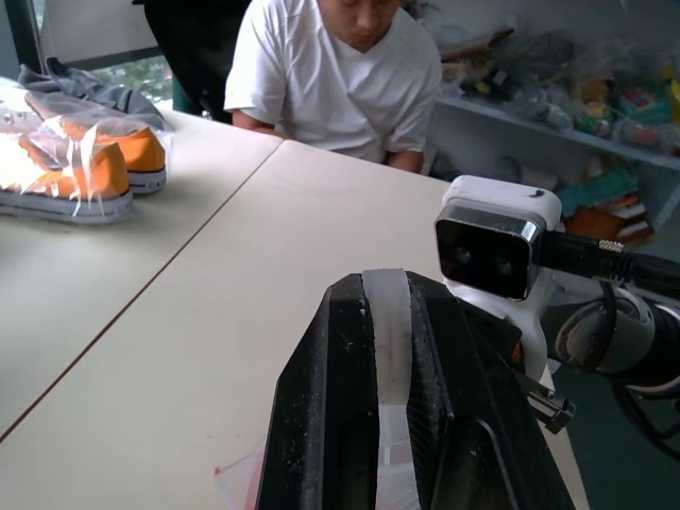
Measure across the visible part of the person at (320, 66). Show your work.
Actual size ≈ 45.9 cm
Opposite edges: (236, 46), (437, 94)
Size in the image = √((437 − 236)² + (94 − 46)²) = 207 px
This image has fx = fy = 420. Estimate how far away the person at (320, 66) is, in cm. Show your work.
Depth = focal length × actual size ÷ size in the image = 420 × 45.9 ÷ 207 = 93.1 cm
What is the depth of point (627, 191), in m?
1.41
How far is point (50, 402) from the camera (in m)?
0.28
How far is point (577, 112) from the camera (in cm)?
144.1
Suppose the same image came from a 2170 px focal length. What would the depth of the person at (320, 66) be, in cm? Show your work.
Depth = focal length × actual size ÷ size in the image = 2170 × 45.9 ÷ 207 = 481.2 cm
